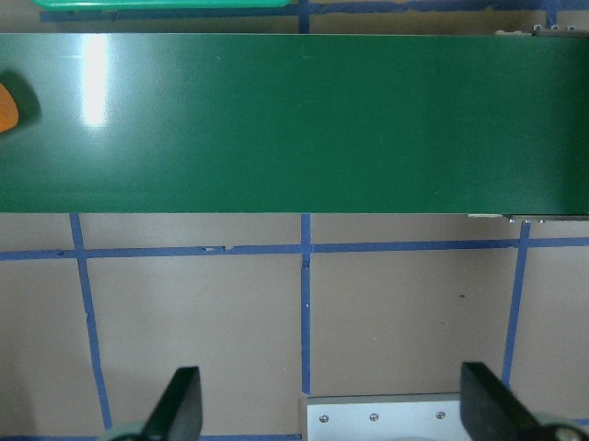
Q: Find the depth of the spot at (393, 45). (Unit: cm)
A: 34.5 cm
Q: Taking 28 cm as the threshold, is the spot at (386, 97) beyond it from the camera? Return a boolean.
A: true
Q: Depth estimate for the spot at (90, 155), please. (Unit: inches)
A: 14.3 in
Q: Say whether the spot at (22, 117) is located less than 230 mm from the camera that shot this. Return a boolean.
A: false
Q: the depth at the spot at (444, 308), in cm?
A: 48.5 cm
